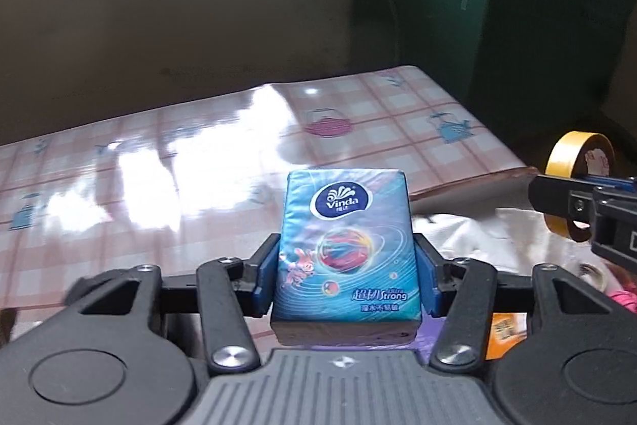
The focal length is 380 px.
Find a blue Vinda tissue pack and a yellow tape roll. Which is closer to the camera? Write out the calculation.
Blue Vinda tissue pack: pixel (346, 285), depth: about 11.8 cm
Yellow tape roll: pixel (578, 154), depth: about 15.4 cm
Comparison: 11.8 < 15.4
Closer to the camera: blue Vinda tissue pack
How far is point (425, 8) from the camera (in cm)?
84.4
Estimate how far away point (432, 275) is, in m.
0.11
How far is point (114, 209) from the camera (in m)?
0.36
